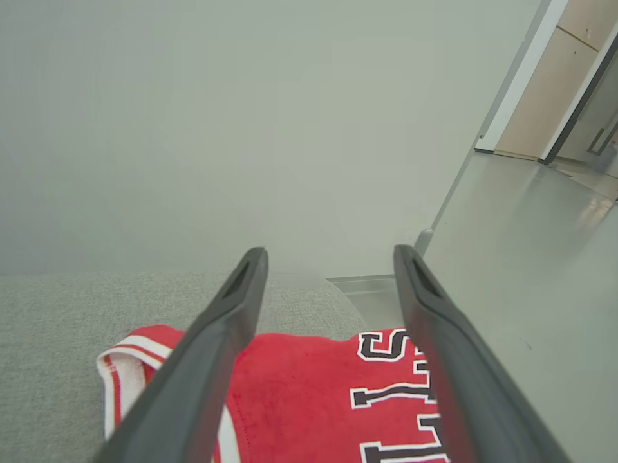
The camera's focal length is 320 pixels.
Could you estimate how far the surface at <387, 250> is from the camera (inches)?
around 34.3 inches
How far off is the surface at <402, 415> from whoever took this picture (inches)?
around 7.5 inches
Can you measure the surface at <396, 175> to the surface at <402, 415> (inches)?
around 23.8 inches
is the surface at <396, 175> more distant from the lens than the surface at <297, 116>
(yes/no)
yes
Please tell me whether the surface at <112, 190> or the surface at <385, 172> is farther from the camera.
the surface at <385, 172>
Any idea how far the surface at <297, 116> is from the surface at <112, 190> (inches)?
around 13.3 inches
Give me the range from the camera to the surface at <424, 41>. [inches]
around 22.2 inches
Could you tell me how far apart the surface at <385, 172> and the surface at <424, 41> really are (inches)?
around 10.3 inches
